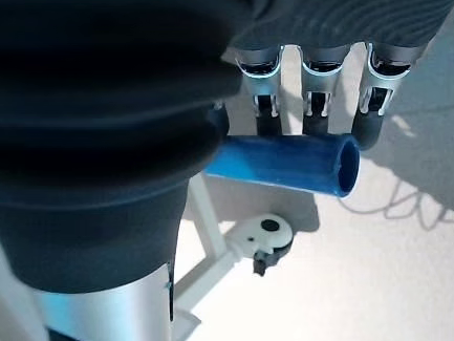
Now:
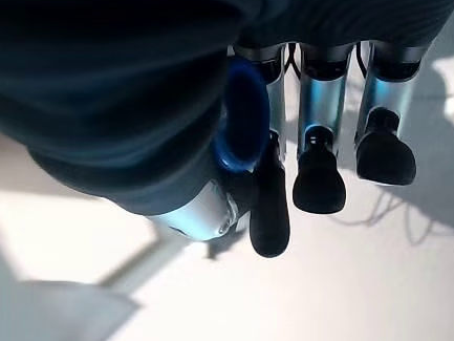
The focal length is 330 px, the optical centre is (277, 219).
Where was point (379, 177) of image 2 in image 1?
moved
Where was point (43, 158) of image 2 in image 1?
on the gripper
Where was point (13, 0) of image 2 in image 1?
on the gripper
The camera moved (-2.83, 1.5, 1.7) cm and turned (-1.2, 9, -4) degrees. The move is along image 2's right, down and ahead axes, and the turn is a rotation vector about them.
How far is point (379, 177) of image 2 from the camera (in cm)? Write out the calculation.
Match in image 1: it moved, so can't triangulate
Depth ≈ 13.3 cm
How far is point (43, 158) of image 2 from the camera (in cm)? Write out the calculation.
Match in image 1: it moves with the camera, so can't triangulate
Depth ≈ 6.5 cm
